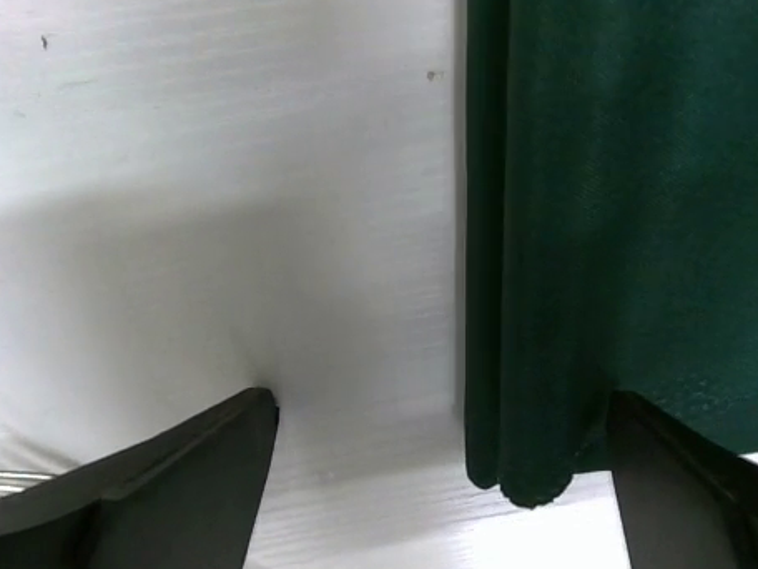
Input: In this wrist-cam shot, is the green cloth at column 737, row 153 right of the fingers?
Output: yes
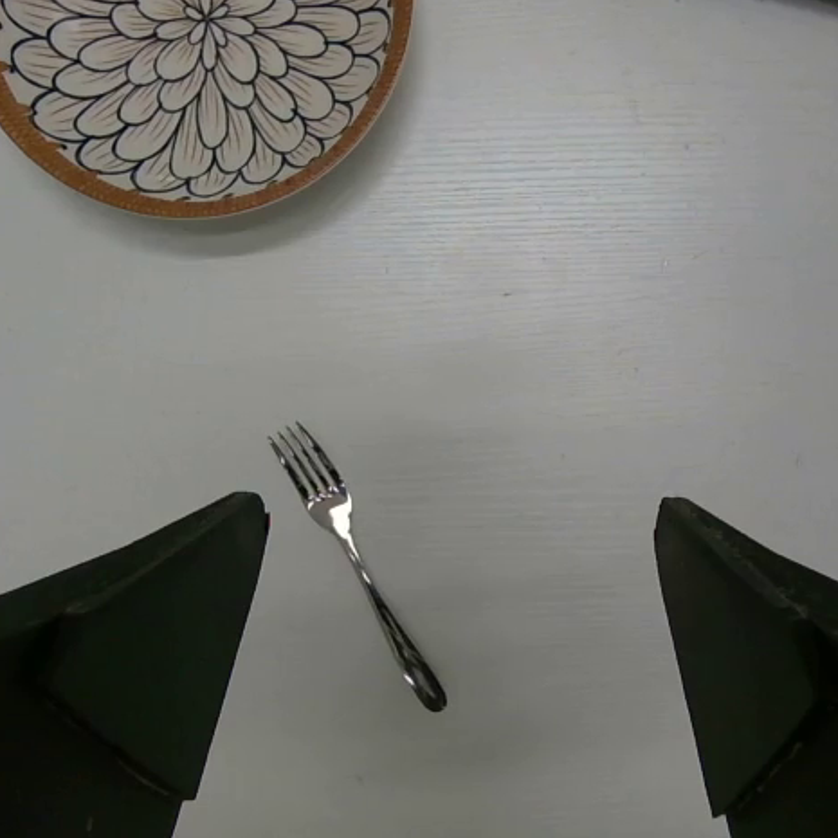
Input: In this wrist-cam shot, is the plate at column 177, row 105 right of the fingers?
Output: no
